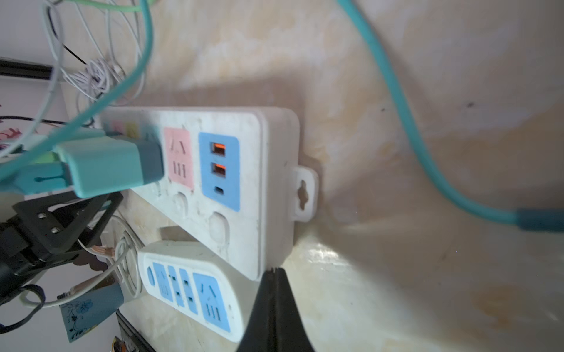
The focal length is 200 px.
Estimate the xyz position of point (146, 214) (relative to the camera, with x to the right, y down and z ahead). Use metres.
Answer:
(-0.180, 0.063, 0.280)

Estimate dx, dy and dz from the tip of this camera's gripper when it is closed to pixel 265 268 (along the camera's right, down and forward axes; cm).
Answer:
(-0.3, -0.6, -0.1)

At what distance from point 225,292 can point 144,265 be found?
0.155 meters

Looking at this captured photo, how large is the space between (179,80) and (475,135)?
18.6cm

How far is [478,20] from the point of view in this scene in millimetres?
58

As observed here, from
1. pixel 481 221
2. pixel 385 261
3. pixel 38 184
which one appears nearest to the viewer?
pixel 481 221

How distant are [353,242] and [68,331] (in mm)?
654

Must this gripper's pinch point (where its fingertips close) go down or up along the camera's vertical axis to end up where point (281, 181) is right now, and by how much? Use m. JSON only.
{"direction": "up", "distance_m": 0.044}

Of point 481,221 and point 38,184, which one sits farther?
point 38,184

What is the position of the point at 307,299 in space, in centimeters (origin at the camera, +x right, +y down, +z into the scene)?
(2.0, 7.4, 11.8)

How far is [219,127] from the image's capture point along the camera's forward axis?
95 millimetres

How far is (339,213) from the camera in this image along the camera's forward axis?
96 mm

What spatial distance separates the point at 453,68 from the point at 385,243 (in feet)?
0.212

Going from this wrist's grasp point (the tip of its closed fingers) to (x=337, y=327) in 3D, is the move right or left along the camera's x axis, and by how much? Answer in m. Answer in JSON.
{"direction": "right", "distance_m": 0.036}

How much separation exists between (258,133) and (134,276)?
0.468 metres

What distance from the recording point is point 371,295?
9.3 cm

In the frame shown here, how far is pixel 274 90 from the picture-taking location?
10.7cm

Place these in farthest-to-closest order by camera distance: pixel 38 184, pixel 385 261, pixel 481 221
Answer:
pixel 38 184
pixel 385 261
pixel 481 221

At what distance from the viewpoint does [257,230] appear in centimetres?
8.9

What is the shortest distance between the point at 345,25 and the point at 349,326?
5.28 inches

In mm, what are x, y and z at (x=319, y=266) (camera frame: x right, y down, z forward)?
(25, 51, 109)

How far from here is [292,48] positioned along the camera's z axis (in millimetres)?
96

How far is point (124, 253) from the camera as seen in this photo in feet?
1.283

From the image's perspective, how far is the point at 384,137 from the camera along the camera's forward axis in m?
0.078

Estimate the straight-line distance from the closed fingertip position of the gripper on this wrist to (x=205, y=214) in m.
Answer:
0.051

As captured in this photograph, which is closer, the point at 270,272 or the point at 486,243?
the point at 486,243
